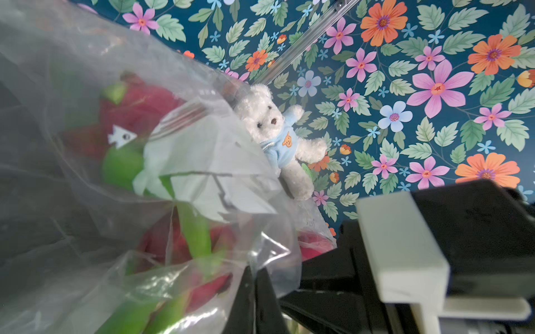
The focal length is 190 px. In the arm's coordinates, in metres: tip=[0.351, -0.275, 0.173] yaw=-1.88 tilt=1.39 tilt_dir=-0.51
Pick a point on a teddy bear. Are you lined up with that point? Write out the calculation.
Teddy bear: at (268, 124)
Going straight down, the gripper lands at: (128, 323)
Error right in the picture ~ 0.100 m
Error up in the picture ~ 0.338 m
Picture right, in the arm's axes = (cos(yaw), sin(yaw)) = (cos(-1.88), sin(-1.88)) = (-0.304, -0.953)
Picture up, in the arm's axes = (-sin(yaw), cos(yaw)) = (0.953, -0.304)
Move = error right * picture right + error up * picture up = 0.100 * (-0.304, -0.953) + 0.338 * (0.953, -0.304) = (0.292, -0.198) m
Goal = tip + move = (0.351, -0.275) + (0.292, -0.198) = (0.643, -0.473) m
Length of the move = sqrt(0.292**2 + (-0.198)**2) = 0.353 m
Lined up (within 0.02 m)? 0.353 >= 0.02, so no
